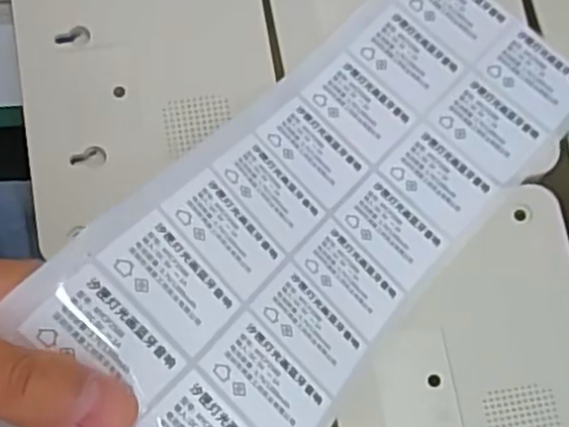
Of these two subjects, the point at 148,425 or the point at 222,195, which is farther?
the point at 222,195

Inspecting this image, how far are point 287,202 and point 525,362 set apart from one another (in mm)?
109

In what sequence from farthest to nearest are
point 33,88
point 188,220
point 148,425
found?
point 33,88 → point 188,220 → point 148,425

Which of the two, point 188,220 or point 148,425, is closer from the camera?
point 148,425

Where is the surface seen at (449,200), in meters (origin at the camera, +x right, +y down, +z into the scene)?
(0.064, -0.003, 0.284)

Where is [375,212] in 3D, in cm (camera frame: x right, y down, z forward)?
(3.4, 0.1, 27.4)

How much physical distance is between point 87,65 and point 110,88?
14mm

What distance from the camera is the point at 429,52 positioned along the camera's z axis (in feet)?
0.988

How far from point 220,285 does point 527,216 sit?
135mm

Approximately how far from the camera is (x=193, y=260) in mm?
216

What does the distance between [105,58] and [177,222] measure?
0.338ft

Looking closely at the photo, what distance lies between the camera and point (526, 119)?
0.971ft

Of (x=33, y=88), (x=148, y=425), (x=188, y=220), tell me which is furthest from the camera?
(x=33, y=88)

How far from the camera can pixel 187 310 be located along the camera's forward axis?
0.674 ft

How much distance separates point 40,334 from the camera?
0.186 meters

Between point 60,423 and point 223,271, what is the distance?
7.2 centimetres

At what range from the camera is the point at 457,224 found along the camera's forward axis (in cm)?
28.1

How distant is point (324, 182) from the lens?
27.0cm

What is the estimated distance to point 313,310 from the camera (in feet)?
0.778

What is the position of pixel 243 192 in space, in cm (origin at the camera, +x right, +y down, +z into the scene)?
(-1.5, -0.6, 24.6)

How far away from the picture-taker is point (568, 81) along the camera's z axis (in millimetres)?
302

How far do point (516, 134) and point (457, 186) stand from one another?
0.033 m
